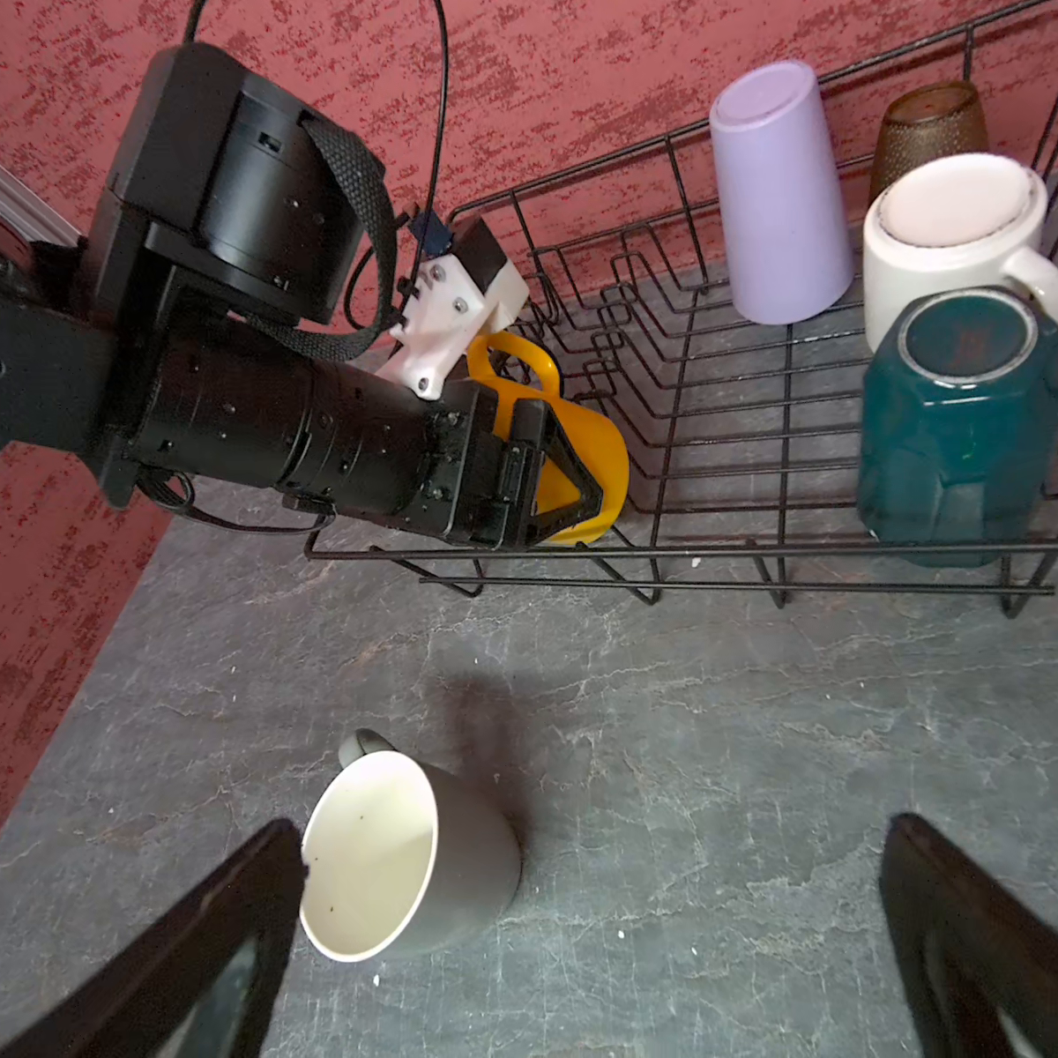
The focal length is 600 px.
Roughly how far is the teal mug seen at (x=955, y=420) from the white mug seen at (x=947, y=240) in the actual scene?
125 millimeters
Quick check: width of the lilac tumbler?
73 millimeters
Can you tell how far the yellow mug seen at (x=593, y=441) is from the camera?
337 millimeters
What is the distance between the yellow mug seen at (x=593, y=441) and the lilac tumbler seen at (x=778, y=191), measured point to point?
182 millimeters
